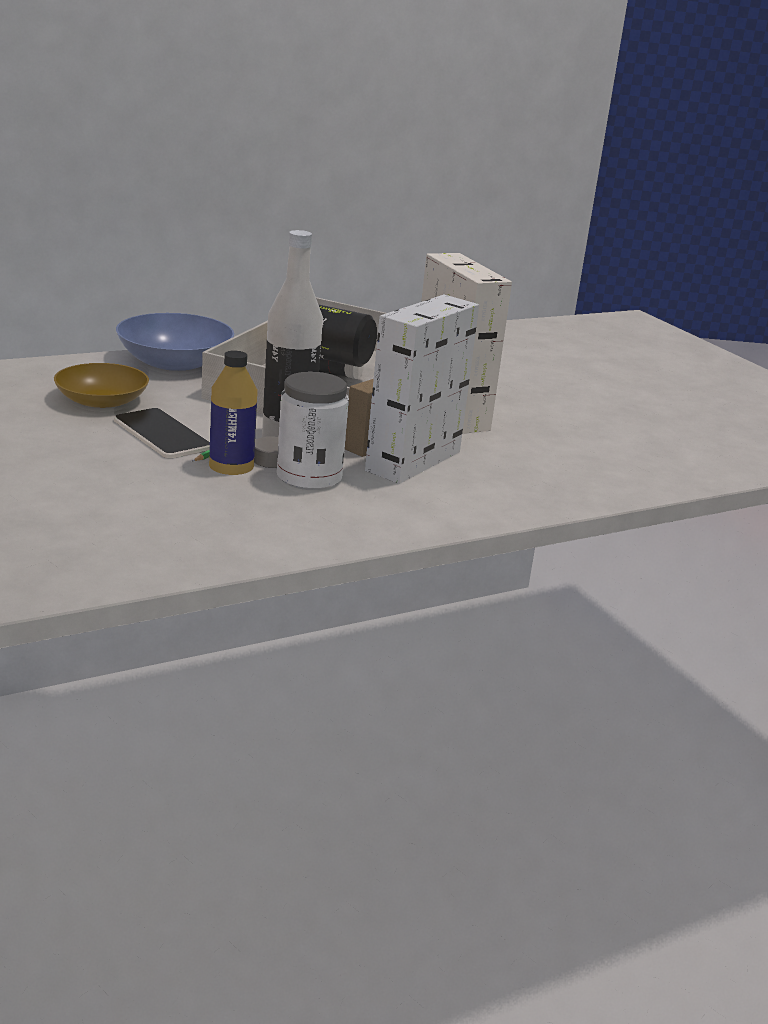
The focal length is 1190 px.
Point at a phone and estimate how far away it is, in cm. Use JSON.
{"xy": [162, 433], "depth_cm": 168.9}
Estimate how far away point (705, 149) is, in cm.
485.2
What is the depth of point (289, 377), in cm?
156.6
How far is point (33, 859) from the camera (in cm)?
204.5
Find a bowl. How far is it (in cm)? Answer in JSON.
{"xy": [101, 384], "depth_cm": 183.7}
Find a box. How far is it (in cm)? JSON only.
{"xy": [420, 386], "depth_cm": 159.0}
